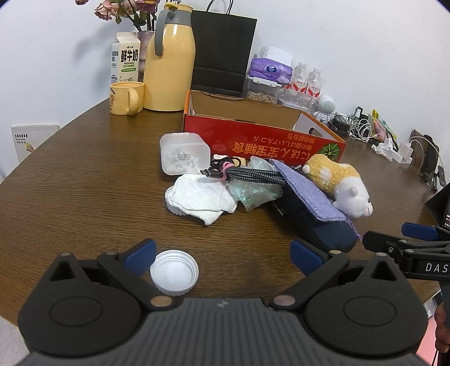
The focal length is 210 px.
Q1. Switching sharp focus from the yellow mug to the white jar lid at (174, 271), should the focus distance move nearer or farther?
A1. nearer

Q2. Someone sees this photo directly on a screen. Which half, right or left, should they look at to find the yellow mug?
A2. left

